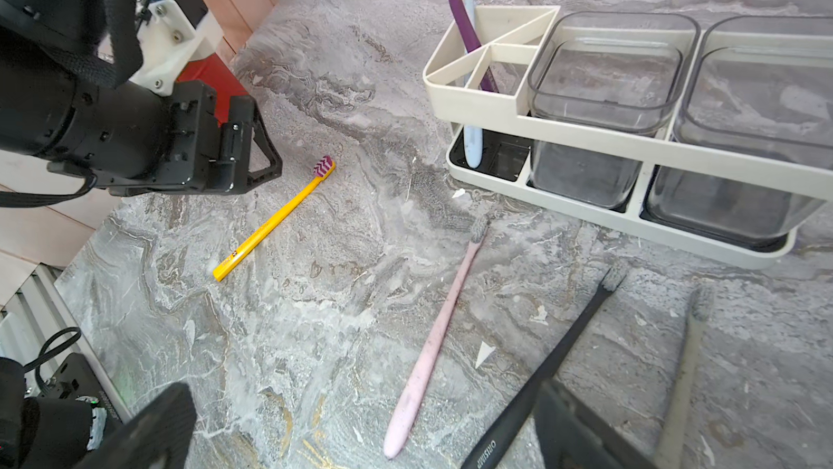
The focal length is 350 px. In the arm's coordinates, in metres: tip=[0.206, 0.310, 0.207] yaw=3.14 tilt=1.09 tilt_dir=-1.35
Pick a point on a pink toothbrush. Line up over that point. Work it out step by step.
Pink toothbrush: at (410, 400)
Going straight down, the gripper lands at: (477, 436)
Gap right in the image ≈ -0.044 m
Gap up in the image ≈ 0.021 m
Image right, in the arm's axes = (cos(yaw), sin(yaw)) = (cos(3.14), sin(3.14)) = (-1.000, 0.002)
Image up, in the arm's axes = (-sin(yaw), cos(yaw)) = (-0.002, -1.000)
Move = gap right × image right + gap up × image up = -0.044 × (-1.000, 0.002) + 0.021 × (-0.002, -1.000) = (0.044, -0.021) m
Target = tip + move = (0.206, 0.310) + (0.044, -0.021) = (0.250, 0.289) m
Distance to move = √(0.044² + (-0.021)²) = 0.049 m
Already lined up (within 0.02 m)? 0.049 ≥ 0.02, so no
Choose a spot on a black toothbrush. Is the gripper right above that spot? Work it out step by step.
Black toothbrush: at (487, 453)
Going straight down, the gripper lands at: (477, 436)
Gap right in the image ≈ 0.006 m
Gap up in the image ≈ -0.009 m
Image right, in the arm's axes = (cos(yaw), sin(yaw)) = (cos(3.14), sin(3.14)) = (-1.000, 0.002)
Image up, in the arm's axes = (-sin(yaw), cos(yaw)) = (-0.002, -1.000)
Move = gap right × image right + gap up × image up = 0.006 × (-1.000, 0.002) + (-0.009) × (-0.002, -1.000) = (-0.006, 0.009) m
Target = tip + move = (0.206, 0.310) + (-0.006, 0.009) = (0.200, 0.319) m
Distance to move = √((-0.006)² + 0.009²) = 0.011 m
Lined up (within 0.02 m)? 0.011 < 0.02, so yes
